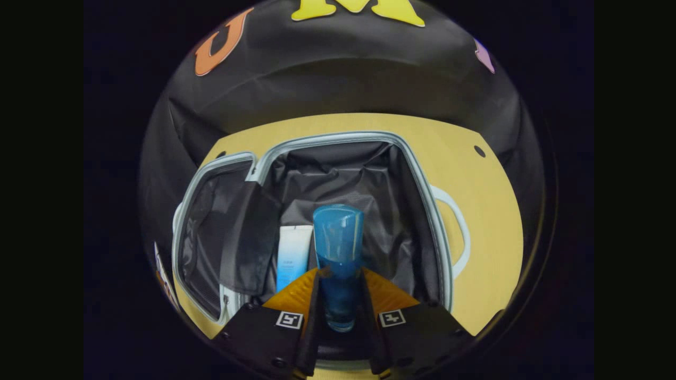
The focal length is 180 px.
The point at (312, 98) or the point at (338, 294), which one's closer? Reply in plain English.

Between the point at (338, 294) and the point at (312, 98), the one that comes first in depth is the point at (338, 294).

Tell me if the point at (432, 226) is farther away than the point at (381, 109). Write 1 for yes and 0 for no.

0

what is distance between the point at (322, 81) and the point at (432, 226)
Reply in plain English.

Between the point at (322, 81) and the point at (432, 226), the distance is 515 millimetres.

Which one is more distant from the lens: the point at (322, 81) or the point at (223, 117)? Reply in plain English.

Of the two, the point at (322, 81) and the point at (223, 117), the farther is the point at (223, 117).

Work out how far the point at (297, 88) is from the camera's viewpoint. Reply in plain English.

The depth of the point at (297, 88) is 441 millimetres.

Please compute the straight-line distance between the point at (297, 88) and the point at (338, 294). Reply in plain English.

The estimated distance from the point at (338, 294) to the point at (297, 88) is 594 millimetres.

